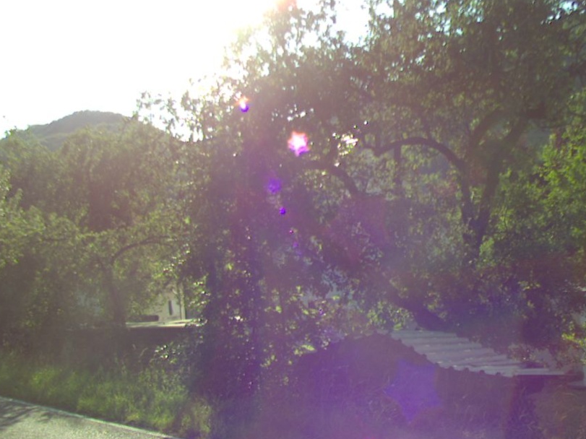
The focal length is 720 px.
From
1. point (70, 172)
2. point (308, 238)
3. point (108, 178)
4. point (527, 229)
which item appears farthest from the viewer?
point (108, 178)

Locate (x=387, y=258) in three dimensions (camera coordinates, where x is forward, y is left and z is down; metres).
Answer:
(8.72, -1.15, 0.47)

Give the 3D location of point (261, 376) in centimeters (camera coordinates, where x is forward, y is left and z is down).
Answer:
(949, 41, 204)

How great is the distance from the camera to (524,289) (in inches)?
426

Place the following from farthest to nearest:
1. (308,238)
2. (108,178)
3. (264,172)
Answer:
(108,178) → (308,238) → (264,172)

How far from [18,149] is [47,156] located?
3.03ft

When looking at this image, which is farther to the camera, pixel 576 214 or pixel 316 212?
pixel 576 214

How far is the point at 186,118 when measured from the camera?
12974 millimetres

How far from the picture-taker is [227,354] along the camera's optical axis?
33.7 feet

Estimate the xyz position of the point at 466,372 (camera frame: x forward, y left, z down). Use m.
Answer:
(8.24, -2.02, 1.72)

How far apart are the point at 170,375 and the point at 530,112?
654 cm

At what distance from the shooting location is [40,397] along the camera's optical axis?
9074 mm

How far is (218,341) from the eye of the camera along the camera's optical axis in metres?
10.1

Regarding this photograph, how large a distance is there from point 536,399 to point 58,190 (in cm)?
1872

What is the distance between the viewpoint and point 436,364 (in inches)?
334

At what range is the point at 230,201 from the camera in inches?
372

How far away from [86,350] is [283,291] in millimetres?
5713

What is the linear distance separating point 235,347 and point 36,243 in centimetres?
481

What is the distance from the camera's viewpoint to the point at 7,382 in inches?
399

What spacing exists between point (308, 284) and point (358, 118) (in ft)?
7.98

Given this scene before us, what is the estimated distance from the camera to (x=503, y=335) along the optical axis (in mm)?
10426

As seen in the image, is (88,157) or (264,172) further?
(88,157)

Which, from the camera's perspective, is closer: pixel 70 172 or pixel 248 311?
pixel 248 311
